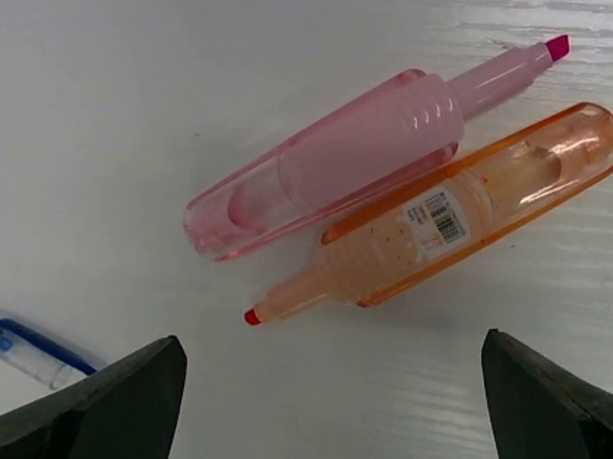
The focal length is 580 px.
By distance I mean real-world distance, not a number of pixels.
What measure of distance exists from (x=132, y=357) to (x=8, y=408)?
123 mm

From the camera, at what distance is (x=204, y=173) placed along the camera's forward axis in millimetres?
185

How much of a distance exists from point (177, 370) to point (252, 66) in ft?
0.296

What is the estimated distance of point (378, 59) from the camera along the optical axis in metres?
0.166

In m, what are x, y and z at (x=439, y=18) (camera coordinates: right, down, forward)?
(0.037, -0.058, 0.161)

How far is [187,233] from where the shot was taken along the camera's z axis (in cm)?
18.9

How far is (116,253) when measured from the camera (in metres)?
0.197

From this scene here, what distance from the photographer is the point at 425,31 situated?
0.162 metres

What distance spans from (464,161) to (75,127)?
12.3cm

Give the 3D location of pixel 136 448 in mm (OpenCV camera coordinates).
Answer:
(-34, 44, 116)

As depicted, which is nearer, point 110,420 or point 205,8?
point 110,420

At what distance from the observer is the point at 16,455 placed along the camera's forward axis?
0.078 meters

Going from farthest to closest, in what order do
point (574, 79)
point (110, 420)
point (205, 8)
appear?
point (205, 8), point (574, 79), point (110, 420)

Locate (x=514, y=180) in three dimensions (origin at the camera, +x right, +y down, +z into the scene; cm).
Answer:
(5.6, -1.3, 15.3)

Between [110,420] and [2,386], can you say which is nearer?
[110,420]

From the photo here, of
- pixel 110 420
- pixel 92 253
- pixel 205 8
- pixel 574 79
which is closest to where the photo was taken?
pixel 110 420

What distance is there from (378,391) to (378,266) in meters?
0.045

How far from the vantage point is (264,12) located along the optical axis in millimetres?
173

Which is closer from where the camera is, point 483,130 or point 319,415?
point 483,130

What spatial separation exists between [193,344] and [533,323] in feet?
0.361

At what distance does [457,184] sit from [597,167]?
37mm

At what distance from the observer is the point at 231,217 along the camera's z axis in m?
0.180

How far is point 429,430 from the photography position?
18.0 cm
